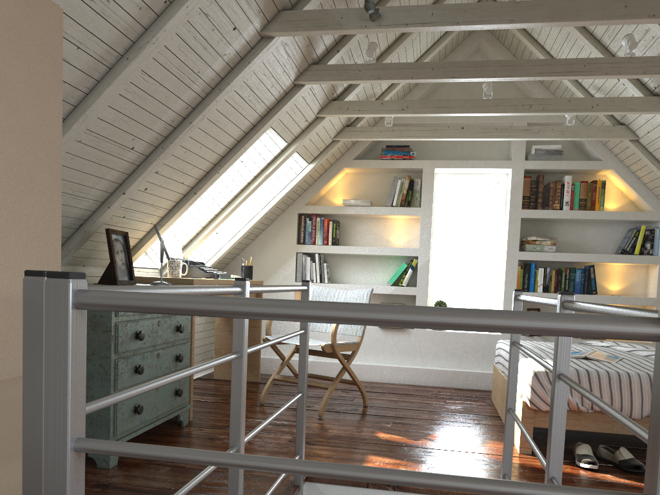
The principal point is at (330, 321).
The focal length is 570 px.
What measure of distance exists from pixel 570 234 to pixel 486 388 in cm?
144

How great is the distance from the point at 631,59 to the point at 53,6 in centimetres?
253

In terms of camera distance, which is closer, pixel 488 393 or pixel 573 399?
pixel 573 399

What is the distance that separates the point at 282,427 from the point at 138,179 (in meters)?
1.50

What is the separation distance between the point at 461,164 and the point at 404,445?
8.57 feet

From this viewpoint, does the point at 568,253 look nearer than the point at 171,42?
No

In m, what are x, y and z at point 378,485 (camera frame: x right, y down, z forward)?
(0.20, 0.68, 2.34)

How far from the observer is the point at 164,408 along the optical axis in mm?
2819

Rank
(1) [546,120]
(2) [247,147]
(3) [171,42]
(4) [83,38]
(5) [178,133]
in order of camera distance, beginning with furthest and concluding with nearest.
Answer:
1. (1) [546,120]
2. (2) [247,147]
3. (5) [178,133]
4. (3) [171,42]
5. (4) [83,38]

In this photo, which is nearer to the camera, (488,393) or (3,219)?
(3,219)

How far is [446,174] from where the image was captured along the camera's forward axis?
15.7 feet

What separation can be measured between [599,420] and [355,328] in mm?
1579

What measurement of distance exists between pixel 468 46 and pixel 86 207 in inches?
132

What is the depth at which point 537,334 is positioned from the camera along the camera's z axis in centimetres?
56

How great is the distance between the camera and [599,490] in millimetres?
558

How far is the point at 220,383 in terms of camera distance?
437cm

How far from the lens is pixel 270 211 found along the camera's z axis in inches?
174

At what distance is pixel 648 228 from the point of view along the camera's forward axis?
438 cm

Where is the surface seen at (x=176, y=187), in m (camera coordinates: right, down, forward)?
(-0.83, -0.72, 3.07)

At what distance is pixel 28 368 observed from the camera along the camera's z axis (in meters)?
0.72

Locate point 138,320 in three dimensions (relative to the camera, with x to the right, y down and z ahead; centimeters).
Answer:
(-86, -1, 254)

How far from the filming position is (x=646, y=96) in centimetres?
331

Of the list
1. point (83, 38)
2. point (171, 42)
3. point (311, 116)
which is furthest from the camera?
point (311, 116)
